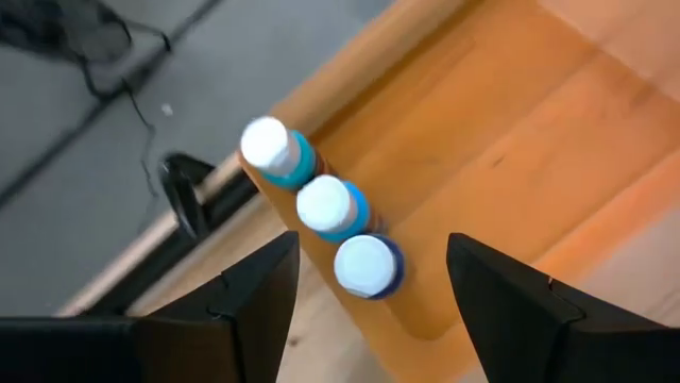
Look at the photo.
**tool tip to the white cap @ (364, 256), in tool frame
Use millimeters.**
0 mm left / 21 mm down / 36 mm forward.

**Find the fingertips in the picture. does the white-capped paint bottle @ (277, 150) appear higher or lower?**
Higher.

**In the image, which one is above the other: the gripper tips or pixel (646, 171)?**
Pixel (646, 171).

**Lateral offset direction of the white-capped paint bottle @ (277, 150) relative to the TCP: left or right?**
Left.

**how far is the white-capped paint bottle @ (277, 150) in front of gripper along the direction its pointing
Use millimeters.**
76 mm.

